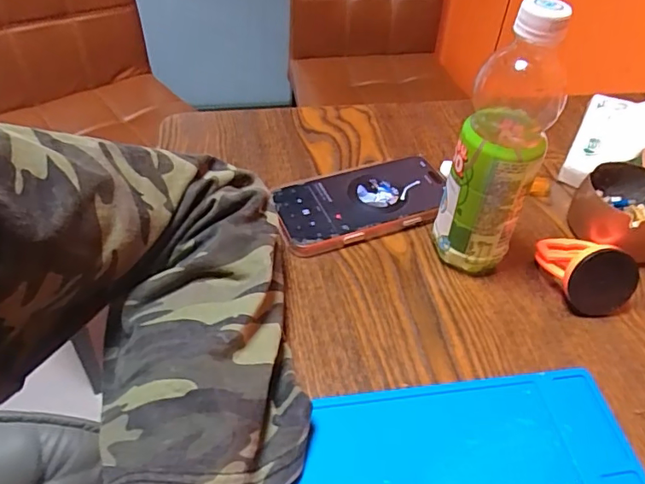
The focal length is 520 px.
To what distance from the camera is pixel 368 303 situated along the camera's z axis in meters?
0.397

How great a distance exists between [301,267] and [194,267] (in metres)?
0.109

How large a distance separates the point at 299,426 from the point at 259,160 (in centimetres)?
29.0

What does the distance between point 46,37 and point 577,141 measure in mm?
999

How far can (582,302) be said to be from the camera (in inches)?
15.50

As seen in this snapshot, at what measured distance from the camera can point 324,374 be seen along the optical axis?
0.356 metres

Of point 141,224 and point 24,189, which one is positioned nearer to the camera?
point 24,189

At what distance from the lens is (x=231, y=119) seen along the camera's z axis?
56.4 cm

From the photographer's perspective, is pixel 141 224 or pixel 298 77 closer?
pixel 141 224

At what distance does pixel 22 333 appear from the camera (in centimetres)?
34.0

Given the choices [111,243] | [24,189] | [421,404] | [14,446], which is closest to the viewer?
[24,189]

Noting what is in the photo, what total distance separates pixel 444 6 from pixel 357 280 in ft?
3.956

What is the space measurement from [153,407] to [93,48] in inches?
41.00

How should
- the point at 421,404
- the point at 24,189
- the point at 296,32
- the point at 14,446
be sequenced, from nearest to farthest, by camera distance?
the point at 24,189
the point at 421,404
the point at 14,446
the point at 296,32

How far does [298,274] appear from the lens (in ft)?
1.364

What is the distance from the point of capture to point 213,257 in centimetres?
33.4

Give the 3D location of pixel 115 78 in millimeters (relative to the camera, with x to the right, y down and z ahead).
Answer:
(-458, -366, 1170)

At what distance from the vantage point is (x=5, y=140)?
270 mm

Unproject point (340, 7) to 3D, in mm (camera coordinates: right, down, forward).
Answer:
(48, -608, 1311)

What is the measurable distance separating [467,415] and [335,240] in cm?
16.6

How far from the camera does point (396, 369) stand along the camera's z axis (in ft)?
1.185

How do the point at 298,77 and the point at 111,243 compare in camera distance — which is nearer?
the point at 111,243

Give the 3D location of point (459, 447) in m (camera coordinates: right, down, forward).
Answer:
(0.084, 0.125, 0.322)
